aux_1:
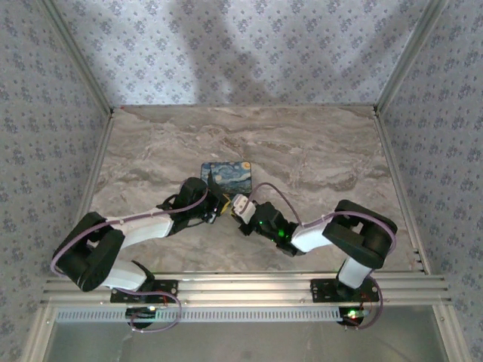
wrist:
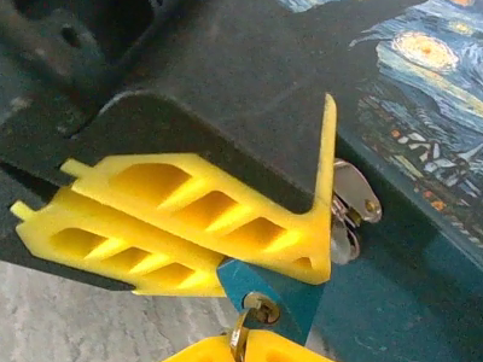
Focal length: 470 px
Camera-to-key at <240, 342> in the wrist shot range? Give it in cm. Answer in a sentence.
The key at <240, 342> in the wrist shot appears at a camera distance of 8.6 centimetres.
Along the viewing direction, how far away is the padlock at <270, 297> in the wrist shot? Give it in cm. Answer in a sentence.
The distance between the lens and the padlock at <270, 297> in the wrist shot is 9.8 centimetres.
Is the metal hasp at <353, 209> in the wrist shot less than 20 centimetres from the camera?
yep
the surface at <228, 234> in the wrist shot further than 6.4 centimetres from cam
yep
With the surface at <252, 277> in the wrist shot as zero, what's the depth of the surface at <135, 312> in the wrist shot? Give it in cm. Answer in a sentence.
The depth gap between the surface at <252, 277> in the wrist shot and the farther surface at <135, 312> in the wrist shot is 6.8 centimetres.
